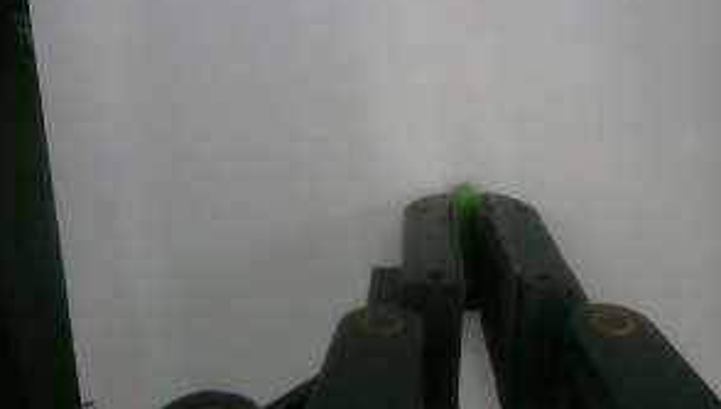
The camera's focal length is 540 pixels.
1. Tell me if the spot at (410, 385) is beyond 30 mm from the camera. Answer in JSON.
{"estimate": true}
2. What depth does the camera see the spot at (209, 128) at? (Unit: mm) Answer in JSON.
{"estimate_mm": 116}
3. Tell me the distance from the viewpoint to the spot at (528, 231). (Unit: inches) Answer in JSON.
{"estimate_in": 3.2}
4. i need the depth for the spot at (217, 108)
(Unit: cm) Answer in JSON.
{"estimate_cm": 11.6}
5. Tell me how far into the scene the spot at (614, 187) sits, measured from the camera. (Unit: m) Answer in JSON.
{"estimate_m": 0.105}
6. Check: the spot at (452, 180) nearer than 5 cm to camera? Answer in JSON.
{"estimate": false}
